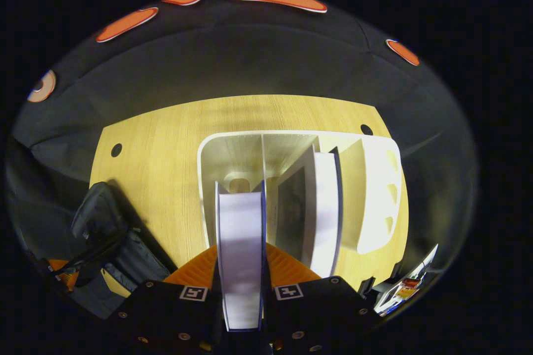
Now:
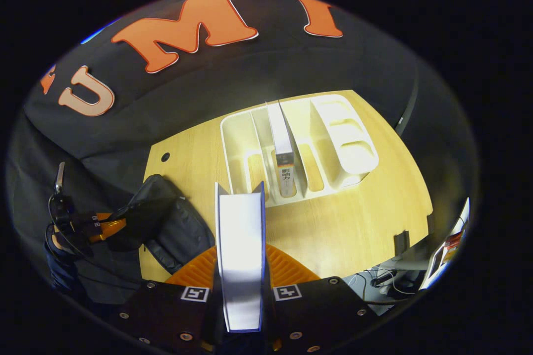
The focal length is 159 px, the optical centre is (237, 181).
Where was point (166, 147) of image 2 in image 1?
[119, 135]
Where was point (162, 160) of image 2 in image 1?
[112, 153]
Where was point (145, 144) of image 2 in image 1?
[95, 127]
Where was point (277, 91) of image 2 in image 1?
[292, 82]
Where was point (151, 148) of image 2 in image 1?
[102, 132]
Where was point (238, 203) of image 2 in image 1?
moved
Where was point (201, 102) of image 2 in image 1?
[174, 78]
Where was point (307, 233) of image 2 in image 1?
hidden
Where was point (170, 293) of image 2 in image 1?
on the gripper
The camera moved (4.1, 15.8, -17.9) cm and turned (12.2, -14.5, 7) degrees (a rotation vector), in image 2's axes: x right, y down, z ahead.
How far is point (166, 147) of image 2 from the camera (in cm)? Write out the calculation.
In image 1: (119, 135)
Lens distortion: too large to triangulate
Estimated depth ≈ 74.3 cm
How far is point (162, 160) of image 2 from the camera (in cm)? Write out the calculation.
In image 1: (112, 153)
Lens distortion: too large to triangulate
Estimated depth ≈ 71.9 cm
